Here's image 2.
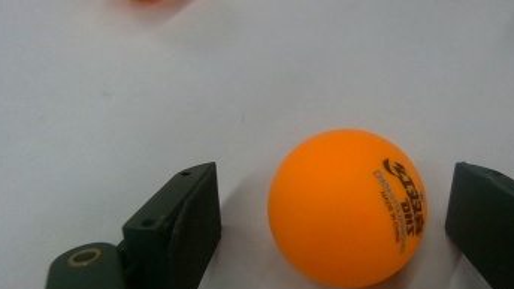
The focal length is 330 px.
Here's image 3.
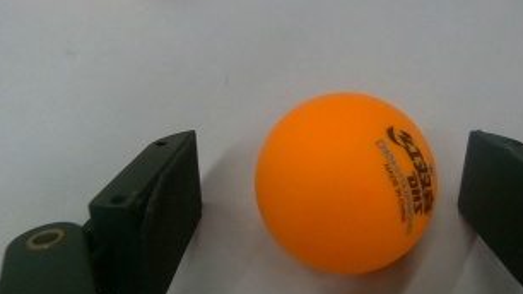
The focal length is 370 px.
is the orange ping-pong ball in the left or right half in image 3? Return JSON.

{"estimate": "right"}

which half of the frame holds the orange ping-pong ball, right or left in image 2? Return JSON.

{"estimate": "right"}

